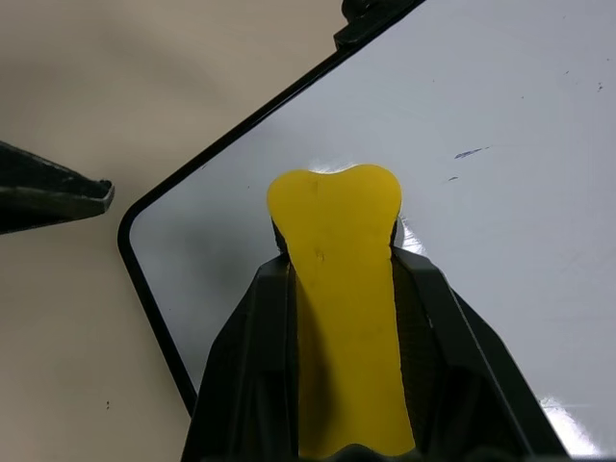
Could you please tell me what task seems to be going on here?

The gripper seems to be wiping marks off a white board with the object it holds.

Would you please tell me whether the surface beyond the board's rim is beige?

Yes, it is beige.

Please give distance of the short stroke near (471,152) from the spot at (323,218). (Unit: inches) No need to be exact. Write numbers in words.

Two inches

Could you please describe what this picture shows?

A black gripper holds a yellow object with a notched end over a white board with a black rim, which has a few small dark blue marks on it and lies on a beige surface.

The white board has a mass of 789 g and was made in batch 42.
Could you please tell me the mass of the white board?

The white board has a mass of 789 g.

